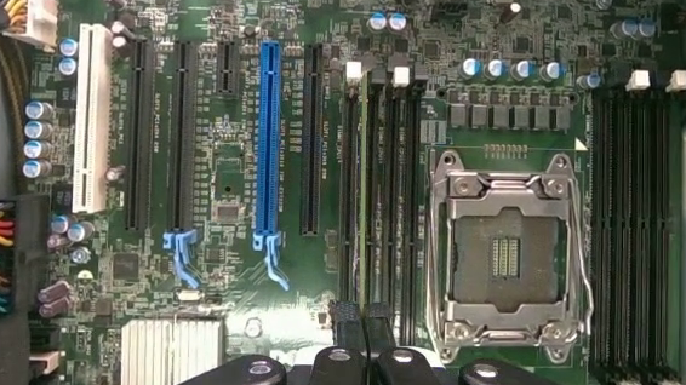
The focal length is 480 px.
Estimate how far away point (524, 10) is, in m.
0.24
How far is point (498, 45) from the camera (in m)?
0.24
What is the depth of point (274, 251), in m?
0.22
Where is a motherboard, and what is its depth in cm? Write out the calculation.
Position in the image: (436, 141)
Edge pixels: (30, 187), (678, 185)
Size in pixels = √((678 − 30)² + (187 − 185)²) = 648 px
Real size ≈ 32.0 cm
Depth = focal length × real size / size in pixels = 480 × 32.0 / 648 = 23.7 cm
